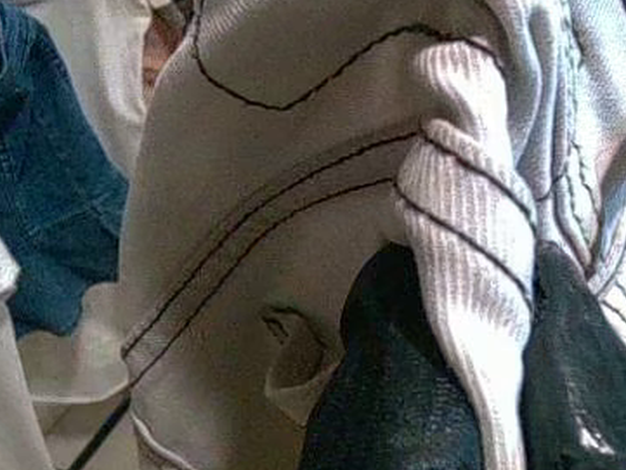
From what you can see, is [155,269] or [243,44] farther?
[155,269]

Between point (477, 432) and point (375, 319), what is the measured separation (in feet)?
0.048

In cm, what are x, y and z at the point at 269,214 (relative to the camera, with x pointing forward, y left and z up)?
(10.9, 0.6, 0.3)

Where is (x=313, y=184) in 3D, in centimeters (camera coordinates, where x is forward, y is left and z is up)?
(10.1, 0.0, 0.7)

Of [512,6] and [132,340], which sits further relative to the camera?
[132,340]

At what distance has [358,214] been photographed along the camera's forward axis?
9.6 centimetres

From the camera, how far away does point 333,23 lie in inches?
3.32

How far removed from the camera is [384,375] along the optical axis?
6.3 centimetres

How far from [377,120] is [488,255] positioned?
0.092ft

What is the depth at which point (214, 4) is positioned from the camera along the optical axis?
0.095m

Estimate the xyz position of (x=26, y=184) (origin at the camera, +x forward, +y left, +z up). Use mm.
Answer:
(704, 265, 47)

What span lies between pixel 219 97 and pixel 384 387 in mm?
53

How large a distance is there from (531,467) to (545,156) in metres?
0.044

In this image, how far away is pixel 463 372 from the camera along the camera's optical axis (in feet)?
0.201

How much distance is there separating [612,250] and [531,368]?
5.6 cm

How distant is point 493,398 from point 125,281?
0.087 meters

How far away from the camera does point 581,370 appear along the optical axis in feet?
0.204

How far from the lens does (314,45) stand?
0.088 meters

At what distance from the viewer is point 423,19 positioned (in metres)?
0.080

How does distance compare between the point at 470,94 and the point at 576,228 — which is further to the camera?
the point at 576,228

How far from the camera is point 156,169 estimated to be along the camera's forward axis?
0.116m
